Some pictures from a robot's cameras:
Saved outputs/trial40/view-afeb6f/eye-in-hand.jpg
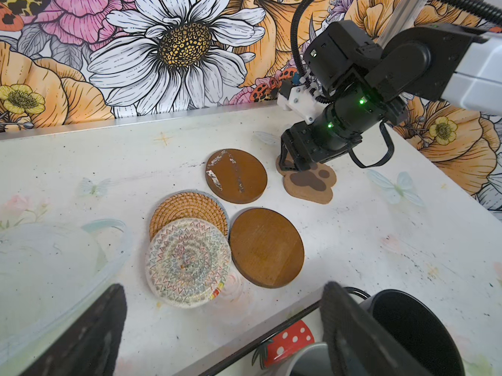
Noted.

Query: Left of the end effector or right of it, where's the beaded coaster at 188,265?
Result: For the beaded coaster at 188,265, it's left.
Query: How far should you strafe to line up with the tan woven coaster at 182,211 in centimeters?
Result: 5.9 cm left or so.
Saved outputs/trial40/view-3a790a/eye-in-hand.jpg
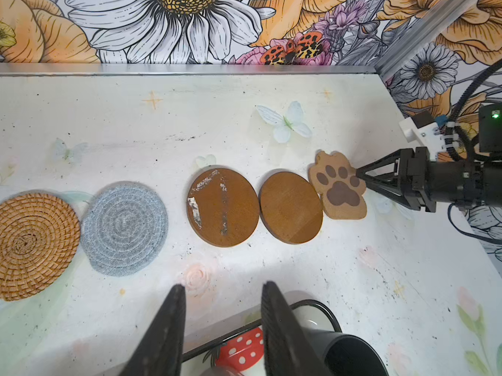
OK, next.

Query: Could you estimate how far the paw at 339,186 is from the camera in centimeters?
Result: The depth is 44.7 cm.
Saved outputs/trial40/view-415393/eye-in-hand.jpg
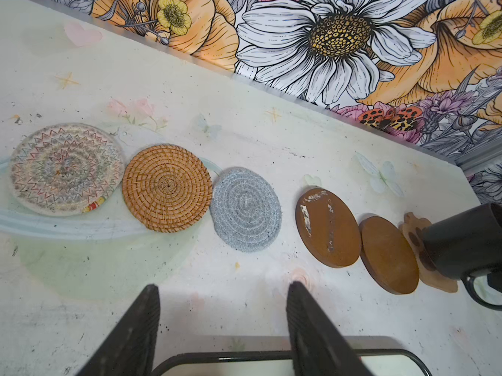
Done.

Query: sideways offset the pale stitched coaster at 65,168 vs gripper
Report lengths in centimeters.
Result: 16.7 cm left, more or less.
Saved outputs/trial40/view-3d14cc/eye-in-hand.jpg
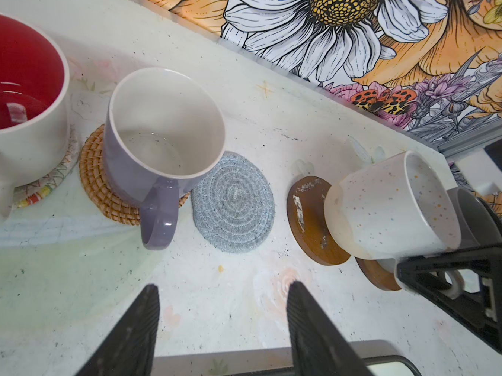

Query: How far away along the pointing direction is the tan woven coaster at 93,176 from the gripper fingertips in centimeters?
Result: Roughly 13.2 cm.
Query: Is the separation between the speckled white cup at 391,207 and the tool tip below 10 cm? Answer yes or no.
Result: no
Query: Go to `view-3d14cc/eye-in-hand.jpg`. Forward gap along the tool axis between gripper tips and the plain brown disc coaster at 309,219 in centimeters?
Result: 18.6 cm ahead.
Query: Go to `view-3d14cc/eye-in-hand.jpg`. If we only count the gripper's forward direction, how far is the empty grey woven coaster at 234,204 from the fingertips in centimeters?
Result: I'd say 16.6 cm.
